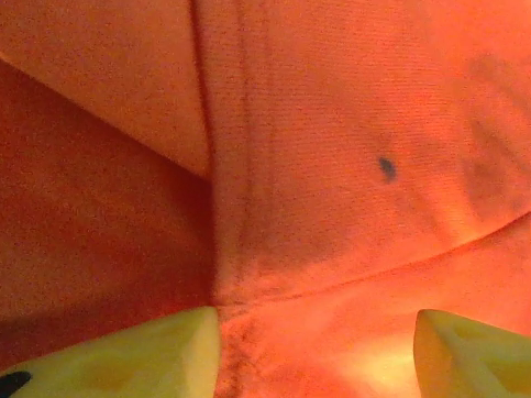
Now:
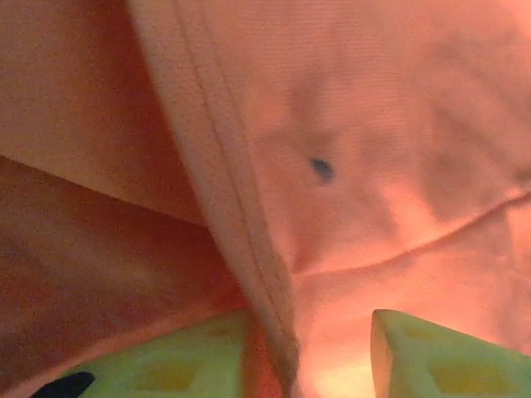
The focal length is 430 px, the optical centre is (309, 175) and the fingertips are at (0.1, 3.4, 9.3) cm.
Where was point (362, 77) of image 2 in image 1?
[415, 87]
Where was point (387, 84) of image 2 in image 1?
[435, 94]
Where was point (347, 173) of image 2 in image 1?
[405, 173]
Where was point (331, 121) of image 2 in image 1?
[392, 125]
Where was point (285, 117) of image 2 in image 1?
[357, 118]
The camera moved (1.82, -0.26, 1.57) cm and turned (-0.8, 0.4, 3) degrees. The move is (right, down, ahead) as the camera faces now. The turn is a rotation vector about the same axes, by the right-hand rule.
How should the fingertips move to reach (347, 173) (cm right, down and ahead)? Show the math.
In image 1: (405, 173)
Lens distortion: small
Corrected for the turn = (405, 173) rotated by (0.8, -0.4, -3) degrees = (401, 162)
Disparity in x = 401 - 347 = 54 px
Pixels from centre = 401 - 309 = 92 px
Depth = (focal length × move right - pixels from centre × move ahead) / disparity = (430 × 1.82 - 92 × 1.57) / 54 = (782.6 - 144.44) / 54 = 638.16 / 54 = 11.8 cm
Right of the camera = (x - centre x) × depth / focal length = (347 - 309) × 11.8 / 430 = 1.0 cm
Down from the camera = (y - centre y) × depth / focal length = (173 - 175) × 11.8 / 430 = -0.1 cm
From the fingertips = (right, down, depth) - fingertips = (1.0, -0.1, 11.8) - (0.1, 3.4, 9.3) = (0.9, -3.5, 2.5) cm
Between the fingers? no
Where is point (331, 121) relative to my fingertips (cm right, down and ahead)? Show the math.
In image 1: (392, 125)
Lens distortion: small
Corrected for the turn = (392, 125) rotated by (0.8, -0.4, -3) degrees = (386, 115)
Disparity in x = 386 - 331 = 55 px
Pixels from centre = 386 - 309 = 77 px
Depth = (focal length × move right - pixels from centre × move ahead) / disparity = (430 × 1.82 - 77 × 1.57) / 55 = (782.6 - 120.89) / 55 = 661.71 / 55 = 12.0 cm
Right of the camera = (x - centre x) × depth / focal length = (331 - 309) × 12.0 / 430 = 0.6 cm
Down from the camera = (y - centre y) × depth / focal length = (121 - 175) × 12.0 / 430 = -1.5 cm
From the fingertips = (right, down, depth) - fingertips = (0.6, -1.5, 12.0) - (0.1, 3.4, 9.3) = (0.5, -4.9, 2.7) cm
Between the fingers? no
